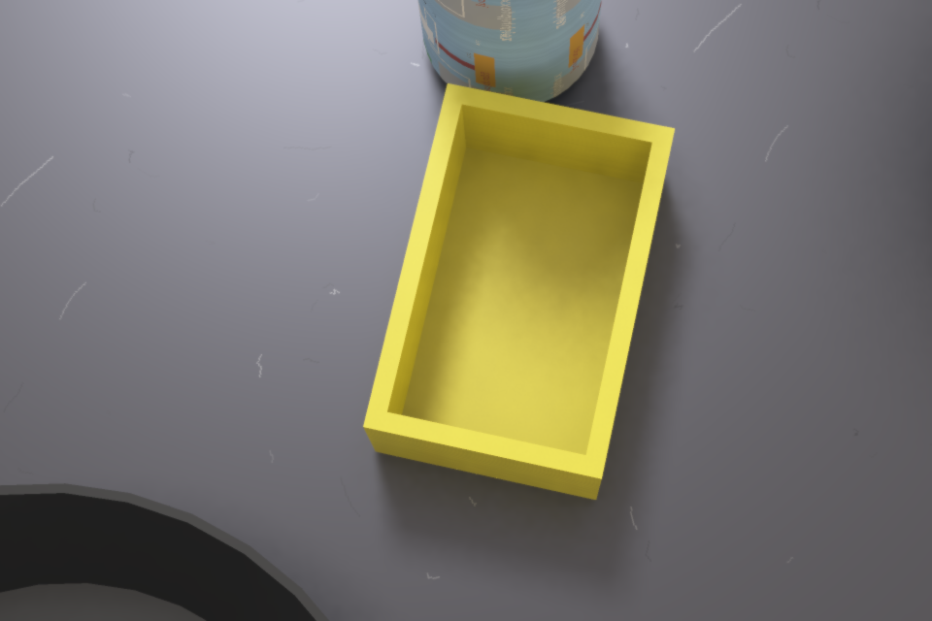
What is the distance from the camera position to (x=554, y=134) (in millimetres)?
575

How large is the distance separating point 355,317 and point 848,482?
0.177 metres

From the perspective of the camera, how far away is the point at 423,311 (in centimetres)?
58.4

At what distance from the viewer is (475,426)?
581 mm

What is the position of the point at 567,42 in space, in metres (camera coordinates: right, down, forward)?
(0.034, -0.089, 0.567)

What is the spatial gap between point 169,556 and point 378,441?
76 millimetres

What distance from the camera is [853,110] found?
0.609 metres

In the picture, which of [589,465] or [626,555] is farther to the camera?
[626,555]

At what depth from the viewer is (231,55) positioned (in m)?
0.622

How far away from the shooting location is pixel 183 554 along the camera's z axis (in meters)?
0.547

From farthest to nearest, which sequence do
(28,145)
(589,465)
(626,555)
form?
(28,145) > (626,555) > (589,465)

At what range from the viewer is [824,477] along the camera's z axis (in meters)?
0.576

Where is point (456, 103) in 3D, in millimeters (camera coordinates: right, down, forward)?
(-3, -68, 567)

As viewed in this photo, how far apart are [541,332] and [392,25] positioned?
0.127m

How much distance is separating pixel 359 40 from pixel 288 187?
2.40 inches

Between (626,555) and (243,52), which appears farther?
(243,52)

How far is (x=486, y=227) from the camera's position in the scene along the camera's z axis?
599mm

